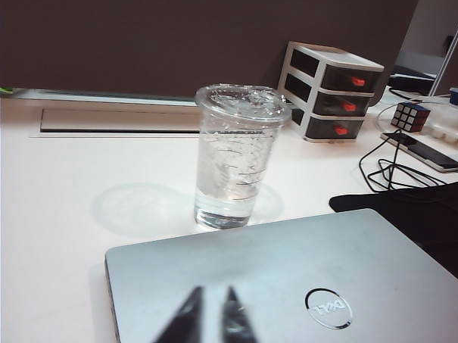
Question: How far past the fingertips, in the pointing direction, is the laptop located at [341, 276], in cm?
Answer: 17 centimeters.

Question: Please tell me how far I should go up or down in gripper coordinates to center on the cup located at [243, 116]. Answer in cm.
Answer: 3 centimeters down.

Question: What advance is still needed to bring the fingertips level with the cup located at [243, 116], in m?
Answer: 0.22 meters.

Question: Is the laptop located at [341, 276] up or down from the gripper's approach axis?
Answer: Down.

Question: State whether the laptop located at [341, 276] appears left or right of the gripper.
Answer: Right.

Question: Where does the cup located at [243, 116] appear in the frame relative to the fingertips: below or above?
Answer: Above.

